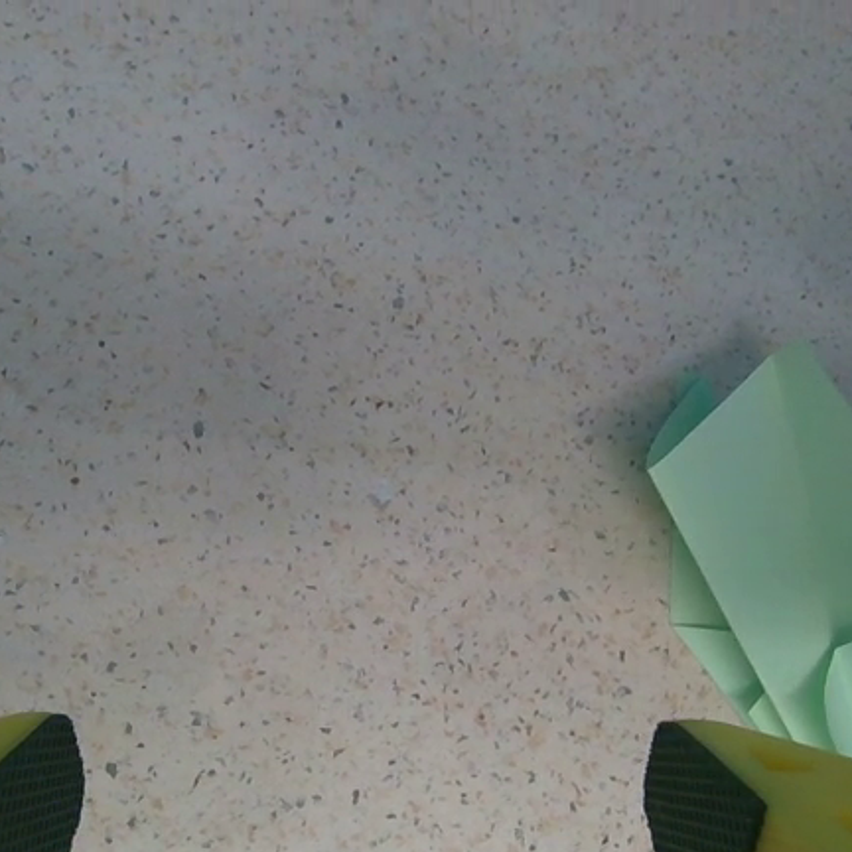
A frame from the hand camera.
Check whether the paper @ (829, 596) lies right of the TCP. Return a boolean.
True
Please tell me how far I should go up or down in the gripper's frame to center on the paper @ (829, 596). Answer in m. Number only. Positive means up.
-0.084
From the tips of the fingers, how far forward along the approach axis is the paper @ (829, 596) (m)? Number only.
0.149
